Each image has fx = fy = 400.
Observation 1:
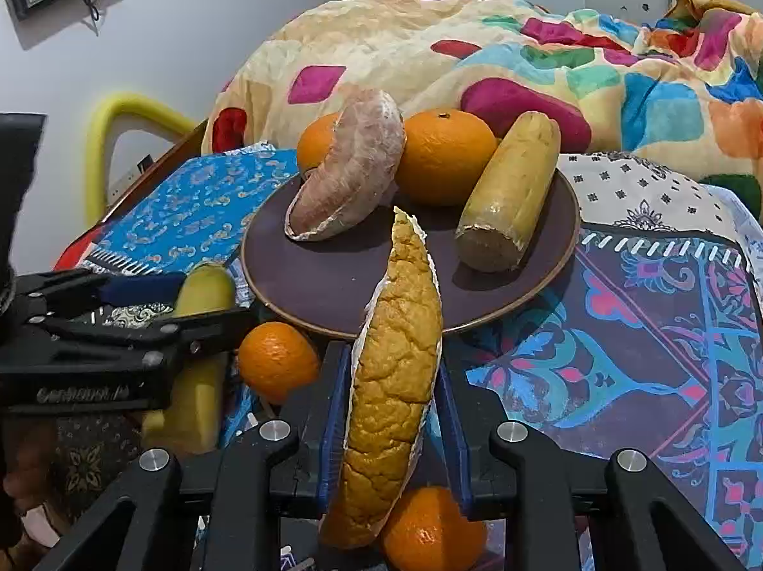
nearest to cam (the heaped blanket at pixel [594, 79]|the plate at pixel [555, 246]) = plate
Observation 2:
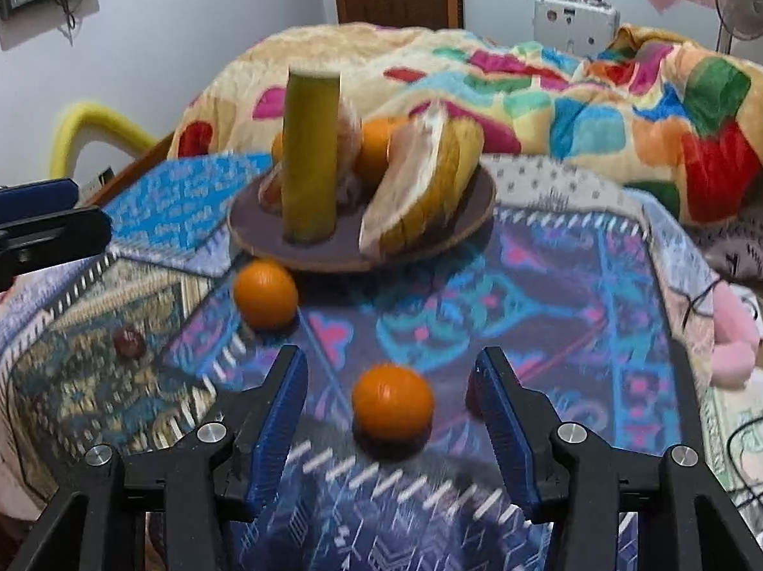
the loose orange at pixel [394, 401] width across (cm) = 3
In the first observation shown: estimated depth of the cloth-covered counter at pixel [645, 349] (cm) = 15
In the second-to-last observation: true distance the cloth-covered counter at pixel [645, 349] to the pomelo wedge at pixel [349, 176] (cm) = 17
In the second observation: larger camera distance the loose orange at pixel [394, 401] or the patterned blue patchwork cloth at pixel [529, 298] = patterned blue patchwork cloth
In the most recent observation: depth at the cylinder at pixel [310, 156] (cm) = 24
